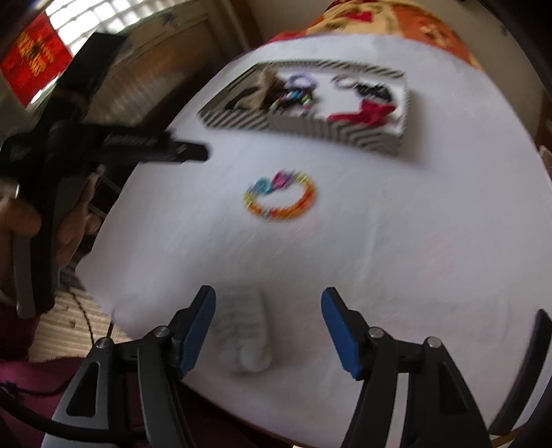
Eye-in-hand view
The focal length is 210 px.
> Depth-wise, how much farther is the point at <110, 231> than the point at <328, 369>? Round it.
16 cm
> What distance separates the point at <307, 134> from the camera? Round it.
26 cm
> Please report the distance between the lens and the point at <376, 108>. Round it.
23 cm
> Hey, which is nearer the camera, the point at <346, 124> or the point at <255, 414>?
the point at <255, 414>
